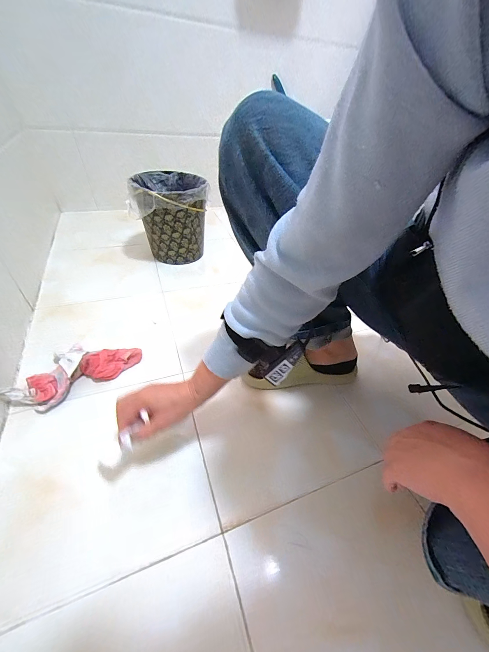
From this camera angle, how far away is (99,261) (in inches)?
35.53

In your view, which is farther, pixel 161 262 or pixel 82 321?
pixel 161 262

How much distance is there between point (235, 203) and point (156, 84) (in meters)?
1.074

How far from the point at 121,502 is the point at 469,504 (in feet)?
1.403

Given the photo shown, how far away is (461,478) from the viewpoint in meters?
0.172

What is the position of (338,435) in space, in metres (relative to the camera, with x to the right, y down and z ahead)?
(0.181, 0.210, 0.485)

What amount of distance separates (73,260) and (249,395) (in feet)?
2.411

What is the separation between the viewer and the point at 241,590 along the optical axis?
12.78 inches

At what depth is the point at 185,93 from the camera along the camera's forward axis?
1136 millimetres

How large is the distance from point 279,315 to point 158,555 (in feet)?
1.156

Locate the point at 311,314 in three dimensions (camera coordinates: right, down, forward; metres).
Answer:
(0.084, -0.013, 0.321)

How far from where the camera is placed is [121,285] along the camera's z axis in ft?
2.648

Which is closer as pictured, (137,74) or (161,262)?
(161,262)

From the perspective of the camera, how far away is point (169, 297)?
0.781 meters

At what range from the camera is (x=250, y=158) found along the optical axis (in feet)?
0.985

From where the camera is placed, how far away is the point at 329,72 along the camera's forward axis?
3.999 feet

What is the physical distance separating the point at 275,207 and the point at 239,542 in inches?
17.43

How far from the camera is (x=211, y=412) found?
508mm

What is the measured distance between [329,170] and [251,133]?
0.148 meters

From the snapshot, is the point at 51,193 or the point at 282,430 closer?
the point at 282,430

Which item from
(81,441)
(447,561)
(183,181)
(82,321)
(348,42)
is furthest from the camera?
(348,42)

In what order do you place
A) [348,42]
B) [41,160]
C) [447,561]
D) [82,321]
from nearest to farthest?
[447,561] → [82,321] → [41,160] → [348,42]

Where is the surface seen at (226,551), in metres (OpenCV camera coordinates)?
(-0.022, 0.309, 0.354)
